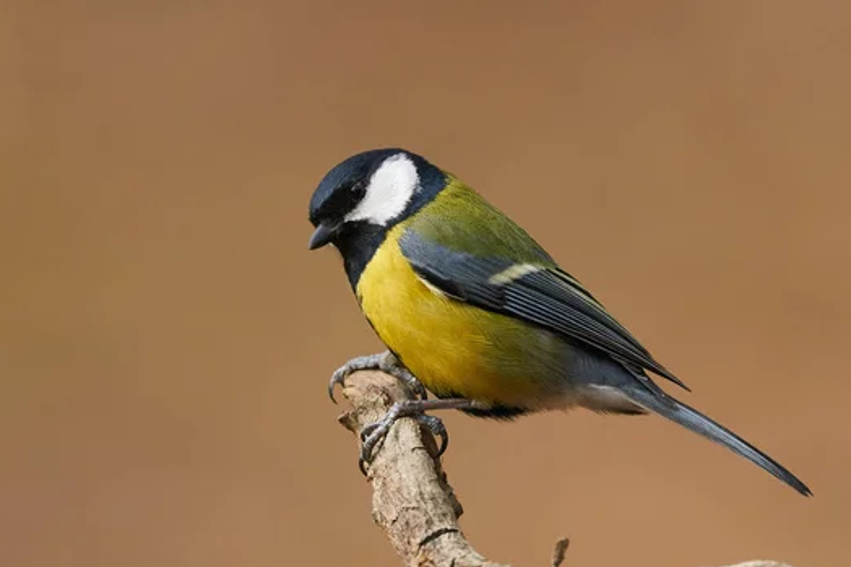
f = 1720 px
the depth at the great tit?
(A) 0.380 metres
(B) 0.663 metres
(A)
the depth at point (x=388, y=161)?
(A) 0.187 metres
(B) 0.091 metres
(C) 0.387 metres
(C)
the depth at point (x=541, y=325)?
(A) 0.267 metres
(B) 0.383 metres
(B)
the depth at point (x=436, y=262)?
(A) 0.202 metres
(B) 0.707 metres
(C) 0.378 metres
(C)
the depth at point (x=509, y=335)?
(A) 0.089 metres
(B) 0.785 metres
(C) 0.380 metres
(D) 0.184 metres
(C)
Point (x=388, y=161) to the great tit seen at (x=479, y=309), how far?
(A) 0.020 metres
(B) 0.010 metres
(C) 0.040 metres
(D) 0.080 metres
(C)
